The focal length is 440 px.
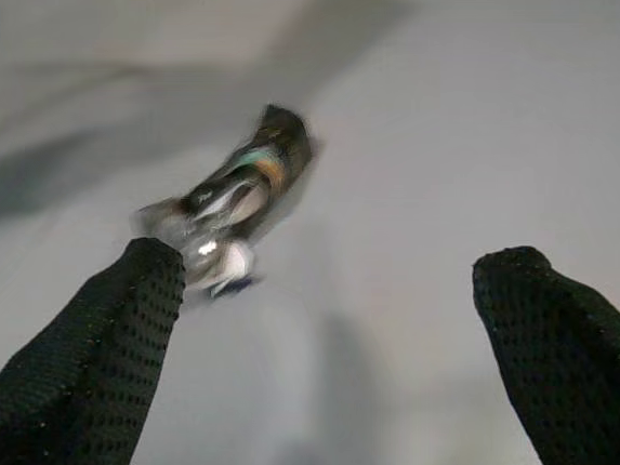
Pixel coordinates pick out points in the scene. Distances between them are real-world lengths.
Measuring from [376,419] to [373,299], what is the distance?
0.052 metres

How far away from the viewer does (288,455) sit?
0.153 metres

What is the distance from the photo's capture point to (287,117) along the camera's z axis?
0.247m

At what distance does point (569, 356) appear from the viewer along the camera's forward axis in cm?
6.9

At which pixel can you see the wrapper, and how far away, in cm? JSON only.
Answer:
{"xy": [232, 202], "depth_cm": 21.6}

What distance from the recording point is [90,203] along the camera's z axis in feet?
0.818

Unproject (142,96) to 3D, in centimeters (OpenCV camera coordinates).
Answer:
(-12.5, -10.1, 32.4)

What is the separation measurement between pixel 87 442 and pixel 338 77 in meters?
0.304

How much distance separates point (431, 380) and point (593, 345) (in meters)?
0.107

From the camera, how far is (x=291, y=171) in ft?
0.778

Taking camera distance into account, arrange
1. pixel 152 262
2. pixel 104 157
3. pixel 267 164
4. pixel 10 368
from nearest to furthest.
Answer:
1. pixel 10 368
2. pixel 152 262
3. pixel 267 164
4. pixel 104 157

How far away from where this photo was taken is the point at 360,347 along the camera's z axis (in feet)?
0.588

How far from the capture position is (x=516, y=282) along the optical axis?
83 mm

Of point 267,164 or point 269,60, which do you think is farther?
point 269,60

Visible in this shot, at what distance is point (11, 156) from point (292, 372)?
0.244 m

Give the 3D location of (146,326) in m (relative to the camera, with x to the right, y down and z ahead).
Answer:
(-0.029, 0.017, 0.078)

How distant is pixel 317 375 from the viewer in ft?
0.566

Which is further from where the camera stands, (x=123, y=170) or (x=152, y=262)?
(x=123, y=170)
